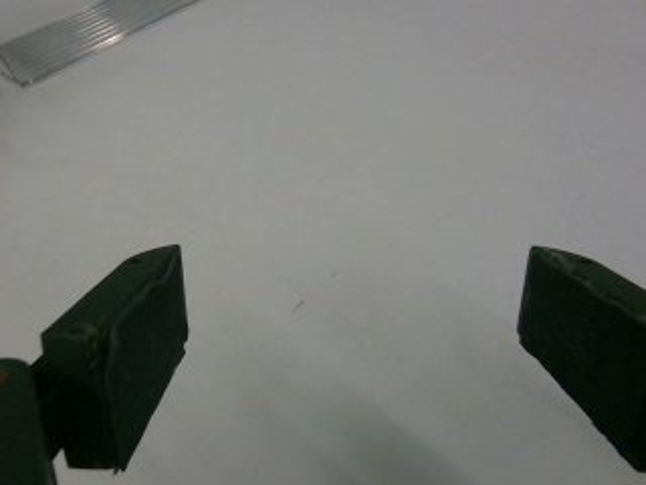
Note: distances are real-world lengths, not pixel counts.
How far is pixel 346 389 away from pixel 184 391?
55 millimetres

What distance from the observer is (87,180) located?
0.762ft

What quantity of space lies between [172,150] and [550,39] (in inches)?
9.62

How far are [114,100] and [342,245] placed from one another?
20.3 centimetres

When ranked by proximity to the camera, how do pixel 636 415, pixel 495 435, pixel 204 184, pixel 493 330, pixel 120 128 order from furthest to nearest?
1. pixel 120 128
2. pixel 204 184
3. pixel 493 330
4. pixel 495 435
5. pixel 636 415

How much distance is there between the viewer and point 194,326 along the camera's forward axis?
0.166 meters

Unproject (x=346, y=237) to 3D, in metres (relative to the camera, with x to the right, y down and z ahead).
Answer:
(0.010, -0.002, 0.187)

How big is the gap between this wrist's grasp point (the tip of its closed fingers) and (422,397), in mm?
57

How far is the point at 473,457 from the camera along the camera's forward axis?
127mm

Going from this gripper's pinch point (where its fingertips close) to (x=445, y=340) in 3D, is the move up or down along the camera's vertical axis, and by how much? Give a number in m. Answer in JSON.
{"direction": "down", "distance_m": 0.027}

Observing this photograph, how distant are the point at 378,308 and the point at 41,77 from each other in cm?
31.6

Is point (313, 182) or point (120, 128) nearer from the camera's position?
point (313, 182)

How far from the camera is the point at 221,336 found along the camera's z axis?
162mm

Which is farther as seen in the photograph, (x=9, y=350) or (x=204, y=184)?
(x=204, y=184)

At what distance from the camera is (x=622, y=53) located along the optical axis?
0.855ft

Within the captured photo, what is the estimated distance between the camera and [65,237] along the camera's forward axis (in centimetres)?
20.5

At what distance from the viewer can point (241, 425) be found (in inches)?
5.49

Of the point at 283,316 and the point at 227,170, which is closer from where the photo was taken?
the point at 283,316

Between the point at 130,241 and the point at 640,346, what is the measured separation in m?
0.191

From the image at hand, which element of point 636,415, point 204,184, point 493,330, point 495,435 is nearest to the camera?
point 636,415

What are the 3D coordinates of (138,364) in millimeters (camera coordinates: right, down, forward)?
(-29, 19, 68)

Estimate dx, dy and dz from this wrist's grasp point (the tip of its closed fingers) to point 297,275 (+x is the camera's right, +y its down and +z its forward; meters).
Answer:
(-0.017, 0.007, 0.064)

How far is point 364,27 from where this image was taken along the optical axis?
1.053 ft

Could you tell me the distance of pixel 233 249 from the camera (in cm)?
18.9

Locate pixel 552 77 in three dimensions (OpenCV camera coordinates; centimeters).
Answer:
(13.1, -9.4, 25.1)

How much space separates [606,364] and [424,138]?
6.67 inches

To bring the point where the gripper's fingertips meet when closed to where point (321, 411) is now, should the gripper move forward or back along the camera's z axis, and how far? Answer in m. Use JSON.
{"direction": "forward", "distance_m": 0.027}
